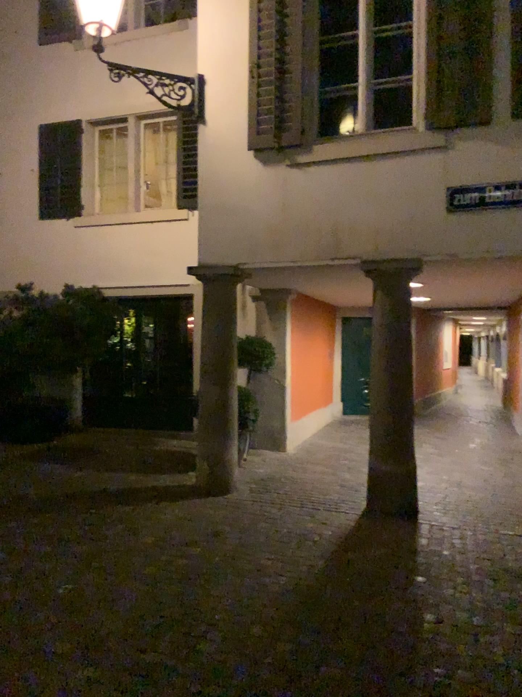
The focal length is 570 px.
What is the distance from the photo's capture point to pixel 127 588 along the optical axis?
344cm

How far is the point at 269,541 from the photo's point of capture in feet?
13.8

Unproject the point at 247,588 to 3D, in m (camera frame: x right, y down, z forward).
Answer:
(-0.08, 1.50, 3.48)

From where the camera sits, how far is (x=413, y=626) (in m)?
3.08

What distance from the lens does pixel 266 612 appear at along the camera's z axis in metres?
3.18

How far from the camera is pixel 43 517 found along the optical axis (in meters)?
4.55

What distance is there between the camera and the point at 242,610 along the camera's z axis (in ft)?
10.5

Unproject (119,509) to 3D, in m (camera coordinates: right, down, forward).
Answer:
(-1.19, 1.43, 4.87)

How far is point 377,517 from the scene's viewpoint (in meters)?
4.73

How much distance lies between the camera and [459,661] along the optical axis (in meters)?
2.78

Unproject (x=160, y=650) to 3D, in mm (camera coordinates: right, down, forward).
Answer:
(-485, 1507, 2797)

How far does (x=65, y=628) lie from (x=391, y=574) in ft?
6.55

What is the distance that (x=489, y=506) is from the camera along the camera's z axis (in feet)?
16.2

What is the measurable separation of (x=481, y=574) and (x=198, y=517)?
2.19 metres
